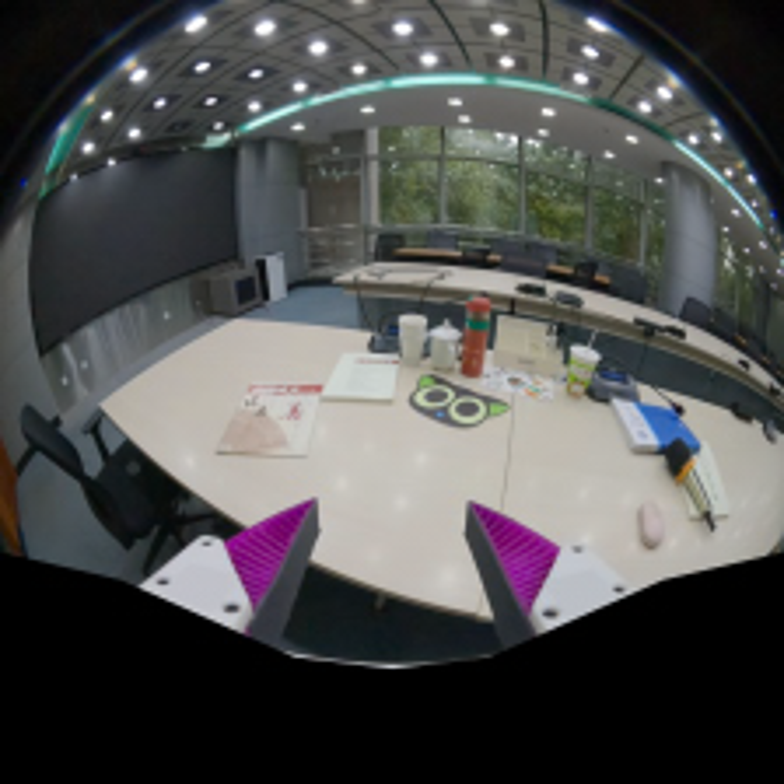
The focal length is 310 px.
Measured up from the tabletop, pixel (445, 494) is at 0.0 centimeters.
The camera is 41.8 centimeters above the tabletop.
